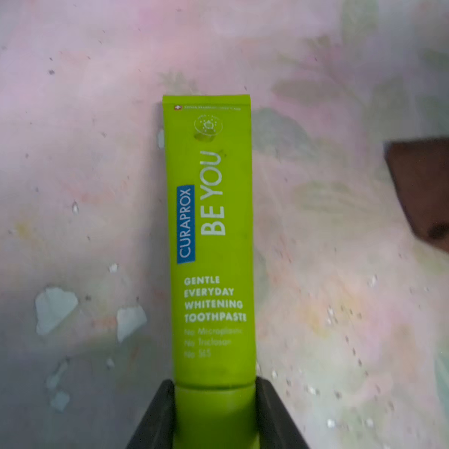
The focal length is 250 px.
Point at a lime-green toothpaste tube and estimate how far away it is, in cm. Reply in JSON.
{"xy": [206, 124], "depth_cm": 10.9}
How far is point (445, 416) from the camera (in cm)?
12.4
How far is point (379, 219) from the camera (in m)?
0.144
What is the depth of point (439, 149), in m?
0.159
